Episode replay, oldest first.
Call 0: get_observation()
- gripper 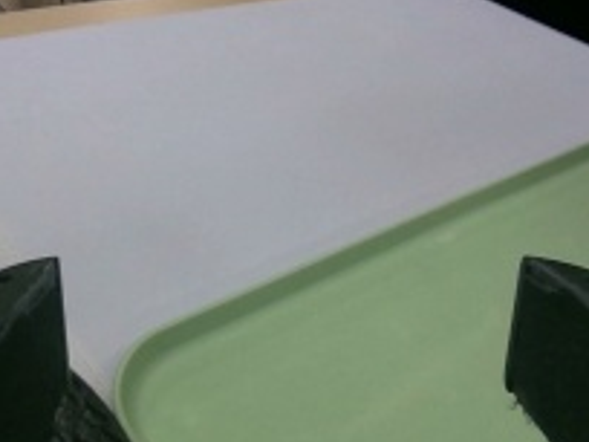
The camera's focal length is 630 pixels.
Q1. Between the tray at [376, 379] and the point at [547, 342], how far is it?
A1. 16.5 cm

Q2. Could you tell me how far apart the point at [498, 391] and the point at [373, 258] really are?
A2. 8.4 cm

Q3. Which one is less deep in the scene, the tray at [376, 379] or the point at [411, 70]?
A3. the tray at [376, 379]

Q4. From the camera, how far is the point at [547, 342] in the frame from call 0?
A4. 9.4 cm

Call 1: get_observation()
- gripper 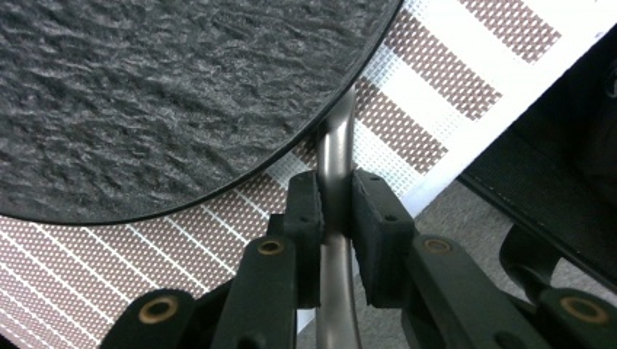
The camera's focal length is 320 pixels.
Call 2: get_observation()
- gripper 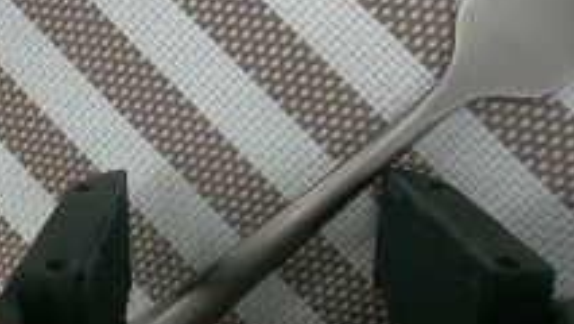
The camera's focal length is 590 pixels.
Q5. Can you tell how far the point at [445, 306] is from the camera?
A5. 7.6 cm

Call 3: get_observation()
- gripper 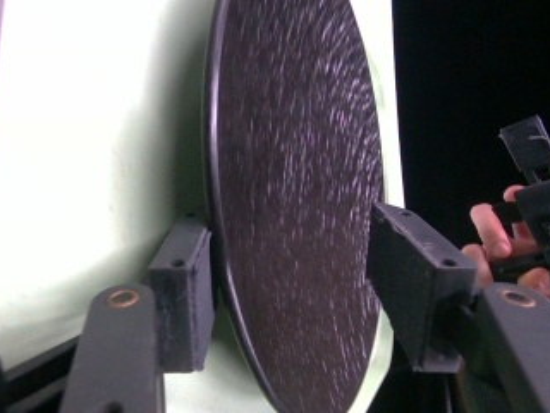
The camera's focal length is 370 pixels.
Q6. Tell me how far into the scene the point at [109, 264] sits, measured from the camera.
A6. 8.4 cm

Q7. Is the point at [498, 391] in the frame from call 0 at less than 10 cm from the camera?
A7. no

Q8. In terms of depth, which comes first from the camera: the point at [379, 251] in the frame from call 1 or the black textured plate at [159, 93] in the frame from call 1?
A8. the point at [379, 251] in the frame from call 1

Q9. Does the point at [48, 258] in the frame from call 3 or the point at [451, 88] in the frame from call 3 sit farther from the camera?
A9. the point at [451, 88] in the frame from call 3

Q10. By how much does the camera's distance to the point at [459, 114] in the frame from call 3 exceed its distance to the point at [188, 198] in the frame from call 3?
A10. 88.3 cm

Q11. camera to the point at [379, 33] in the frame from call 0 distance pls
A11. 56.6 cm

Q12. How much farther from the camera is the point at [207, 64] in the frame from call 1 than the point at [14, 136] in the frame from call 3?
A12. 2.3 cm

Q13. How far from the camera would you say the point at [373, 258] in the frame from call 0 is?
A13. 31.0 cm

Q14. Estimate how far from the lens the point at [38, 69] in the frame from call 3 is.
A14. 7.1 cm

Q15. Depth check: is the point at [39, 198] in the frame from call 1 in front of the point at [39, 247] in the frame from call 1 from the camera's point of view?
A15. yes

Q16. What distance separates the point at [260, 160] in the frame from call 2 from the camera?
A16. 11.1 cm

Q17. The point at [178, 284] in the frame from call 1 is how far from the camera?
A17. 11.9 cm

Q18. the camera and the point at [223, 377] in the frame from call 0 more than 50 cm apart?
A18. no

